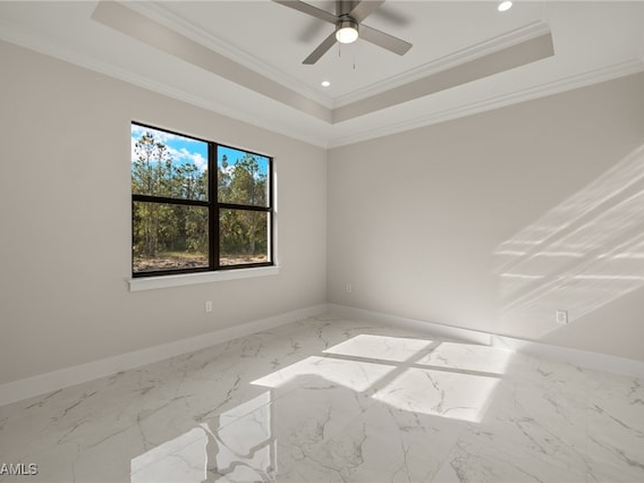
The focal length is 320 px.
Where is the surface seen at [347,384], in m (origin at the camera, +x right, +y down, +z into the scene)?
(0.20, 1.15, 2.57)

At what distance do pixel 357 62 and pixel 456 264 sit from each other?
239 centimetres

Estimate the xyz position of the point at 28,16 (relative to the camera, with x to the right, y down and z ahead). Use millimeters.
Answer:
(-1959, -1504, 2155)

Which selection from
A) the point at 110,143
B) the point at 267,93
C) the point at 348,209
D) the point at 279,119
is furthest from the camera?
the point at 348,209

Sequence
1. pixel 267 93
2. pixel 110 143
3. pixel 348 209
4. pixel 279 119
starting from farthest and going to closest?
pixel 348 209 > pixel 279 119 > pixel 267 93 > pixel 110 143

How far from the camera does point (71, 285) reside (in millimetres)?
2549

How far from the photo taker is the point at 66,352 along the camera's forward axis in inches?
99.1

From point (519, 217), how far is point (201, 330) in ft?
11.4

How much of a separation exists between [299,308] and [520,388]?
8.91 feet

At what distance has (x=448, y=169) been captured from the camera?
3711mm

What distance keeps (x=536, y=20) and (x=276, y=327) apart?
3.95 m

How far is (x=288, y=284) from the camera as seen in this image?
4.33 m

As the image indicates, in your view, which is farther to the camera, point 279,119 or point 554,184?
point 279,119

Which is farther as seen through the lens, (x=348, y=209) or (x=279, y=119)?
(x=348, y=209)

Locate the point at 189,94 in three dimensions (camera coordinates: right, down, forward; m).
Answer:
(-1.31, -1.46, 3.21)

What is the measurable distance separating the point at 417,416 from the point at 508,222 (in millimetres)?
2211

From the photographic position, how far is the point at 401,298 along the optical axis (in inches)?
162

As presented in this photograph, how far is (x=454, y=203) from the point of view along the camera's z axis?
3684 mm

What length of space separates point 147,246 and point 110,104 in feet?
4.14

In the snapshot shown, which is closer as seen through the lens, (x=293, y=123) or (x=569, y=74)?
(x=569, y=74)

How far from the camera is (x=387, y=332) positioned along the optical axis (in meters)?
3.90

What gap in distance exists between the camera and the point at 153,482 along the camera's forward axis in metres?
1.54

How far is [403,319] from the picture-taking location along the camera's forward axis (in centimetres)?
410
